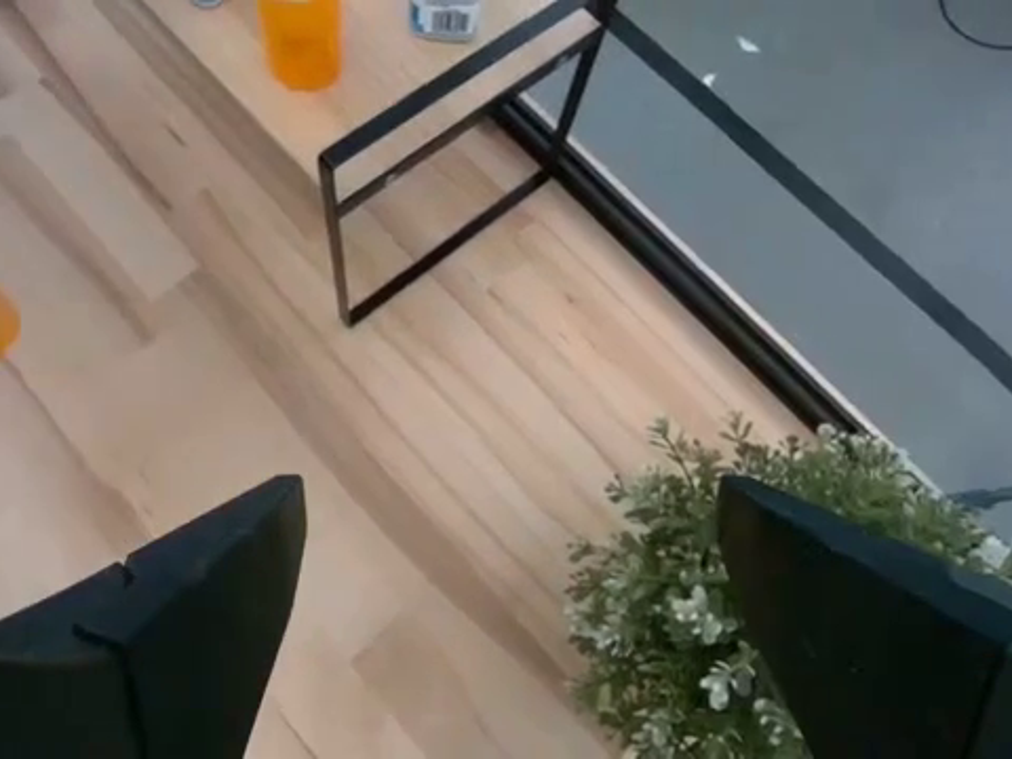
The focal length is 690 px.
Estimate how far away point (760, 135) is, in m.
1.67
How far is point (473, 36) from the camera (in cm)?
37.9
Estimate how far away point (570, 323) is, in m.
0.50
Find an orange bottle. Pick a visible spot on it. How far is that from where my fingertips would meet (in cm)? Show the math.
Where the fingertips would meet: at (520, 500), depth ≈ 10.9 cm
Orange bottle: at (302, 39), depth ≈ 32.4 cm
Forward = object depth − fingertip depth = 32.4 − 10.9 = 21.5 cm
Right of the fingertips ≈ -8.3 cm
Down from the fingertips ≈ -18.2 cm
Total distance = √(forward² + right² + down²) = √(21.5² + (-8.3)² + (-18.2)²) = 29.4 cm
